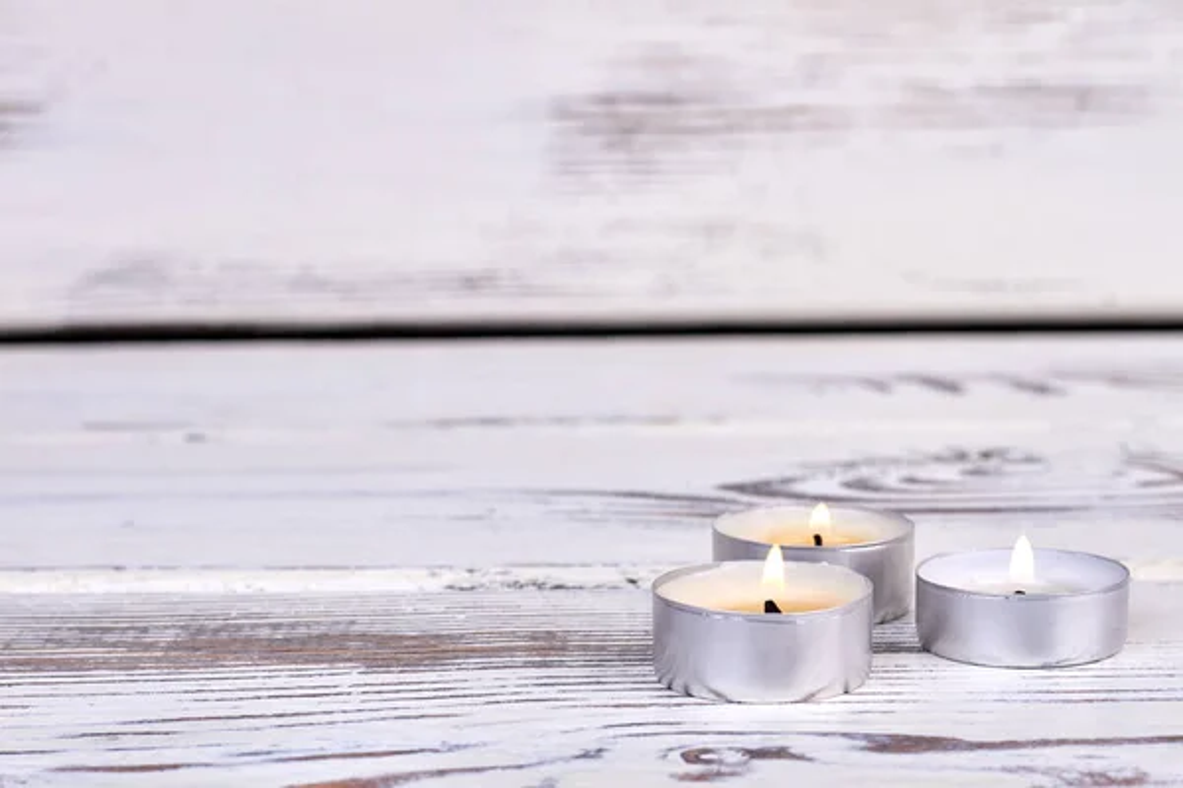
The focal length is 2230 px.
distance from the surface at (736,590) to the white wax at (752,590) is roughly 0.3 centimetres
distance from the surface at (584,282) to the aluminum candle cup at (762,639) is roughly 17.8 centimetres
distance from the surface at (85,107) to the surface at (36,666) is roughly 16.6 centimetres
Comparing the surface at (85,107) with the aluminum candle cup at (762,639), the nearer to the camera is the aluminum candle cup at (762,639).
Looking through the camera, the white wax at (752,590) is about 40.7 centimetres away.
